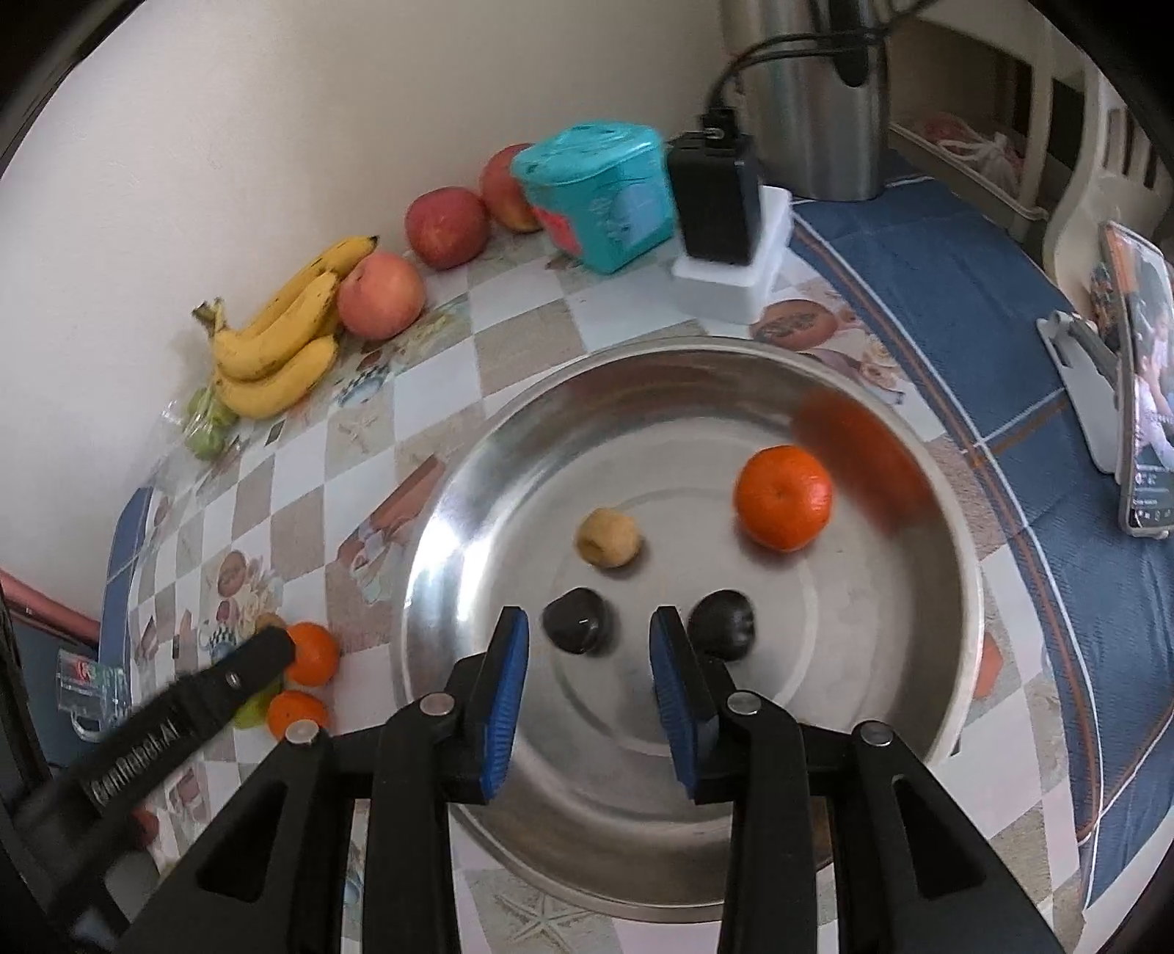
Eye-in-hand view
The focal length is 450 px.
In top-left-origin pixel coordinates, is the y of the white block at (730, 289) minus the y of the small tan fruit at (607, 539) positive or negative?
negative
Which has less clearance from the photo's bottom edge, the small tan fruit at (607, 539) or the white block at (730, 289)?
the small tan fruit
